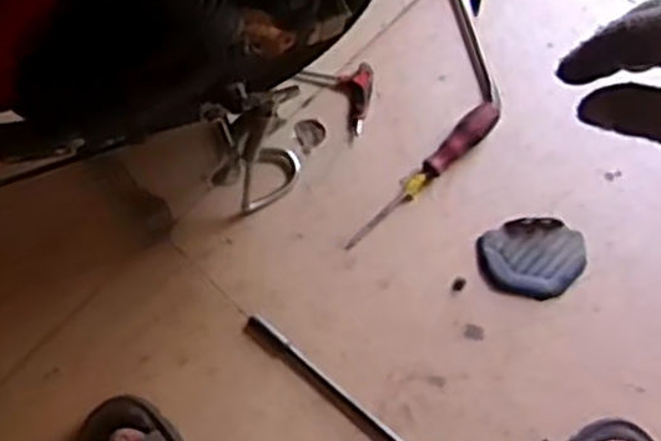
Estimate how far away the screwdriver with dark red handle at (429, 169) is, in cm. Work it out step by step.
Endpoints: (350, 250), (498, 103)
Actual size ≈ 22.4 cm
Apparent size = √((498 - 350)² + (250 - 103)²) = 209 px
Focal length ≈ 840 px
Distance from the camera = focal length · actual size / apparent size = 840 · 22.4 / 209 = 90.0 cm
